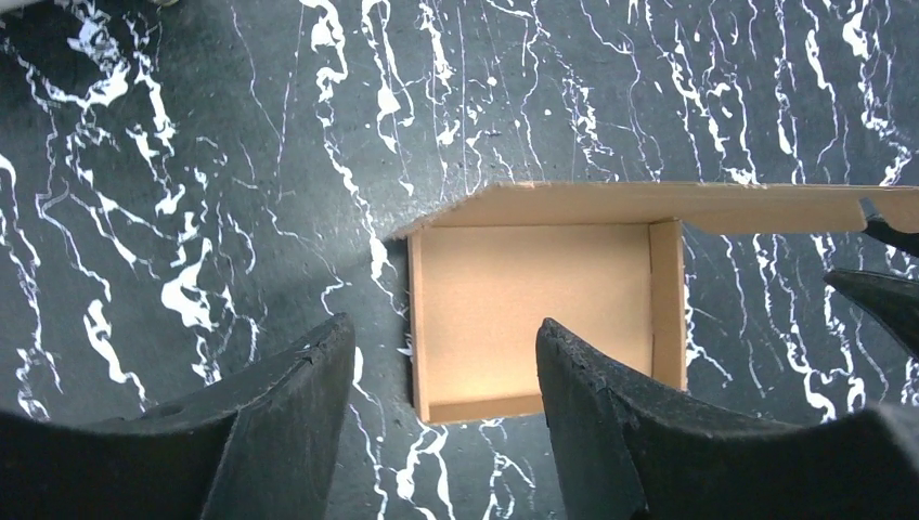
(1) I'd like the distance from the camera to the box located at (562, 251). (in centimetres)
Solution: 35.8
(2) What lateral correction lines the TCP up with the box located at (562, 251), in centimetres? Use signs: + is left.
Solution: -8.8
